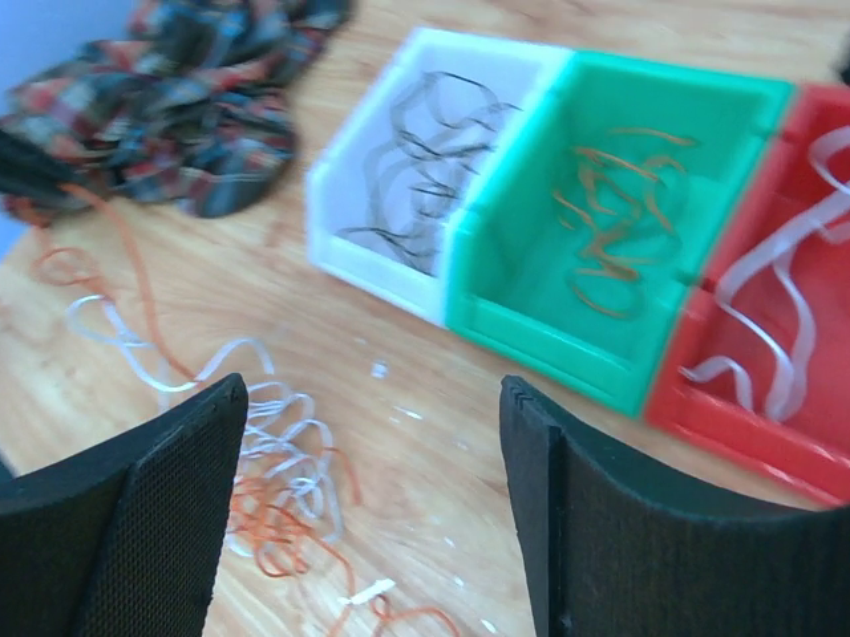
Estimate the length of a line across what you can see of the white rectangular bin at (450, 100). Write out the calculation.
True size ≈ 18.5 cm
Opposite edges: (358, 286), (477, 36)
Size in the image = √((477 - 358)² + (286 - 36)²) = 277 px
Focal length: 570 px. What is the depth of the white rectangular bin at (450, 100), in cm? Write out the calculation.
Depth = focal length × true size / size in the image = 570 × 18.5 / 277 = 38.1 cm
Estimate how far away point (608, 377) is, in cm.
29.0
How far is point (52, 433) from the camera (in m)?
0.474
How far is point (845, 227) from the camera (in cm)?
31.2
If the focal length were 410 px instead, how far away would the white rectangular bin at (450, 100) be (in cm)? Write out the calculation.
Depth = focal length × true size / size in the image = 410 × 18.5 / 277 = 27.4 cm
